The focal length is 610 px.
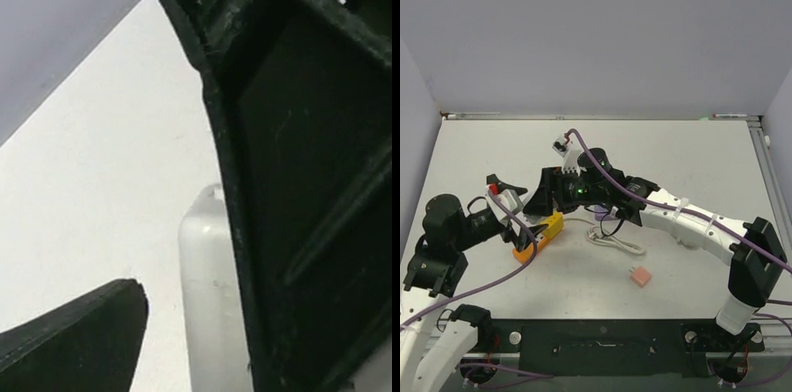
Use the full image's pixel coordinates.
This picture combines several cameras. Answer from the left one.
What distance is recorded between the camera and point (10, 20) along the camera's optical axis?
2.247 feet

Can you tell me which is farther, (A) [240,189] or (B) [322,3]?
(A) [240,189]

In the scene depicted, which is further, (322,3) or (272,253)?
(272,253)

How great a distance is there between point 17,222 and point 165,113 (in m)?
0.169

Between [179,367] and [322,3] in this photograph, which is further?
[179,367]

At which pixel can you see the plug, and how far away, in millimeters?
(213,302), 138 millimeters

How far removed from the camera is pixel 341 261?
0.116m

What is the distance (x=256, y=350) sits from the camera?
0.423ft

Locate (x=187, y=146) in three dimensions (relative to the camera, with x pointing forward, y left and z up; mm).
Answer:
(578, 5, 45)

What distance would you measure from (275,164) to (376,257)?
2.6 centimetres

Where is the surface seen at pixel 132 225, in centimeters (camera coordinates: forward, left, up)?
(55.3, 5.2, -2.5)

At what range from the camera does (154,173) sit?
0.577 metres

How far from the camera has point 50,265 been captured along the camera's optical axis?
56.9cm

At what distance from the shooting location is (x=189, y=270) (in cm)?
13.9

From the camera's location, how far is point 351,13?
9.6 cm

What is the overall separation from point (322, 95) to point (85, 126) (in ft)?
1.837

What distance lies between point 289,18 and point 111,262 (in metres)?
0.451

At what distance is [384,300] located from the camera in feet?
0.376
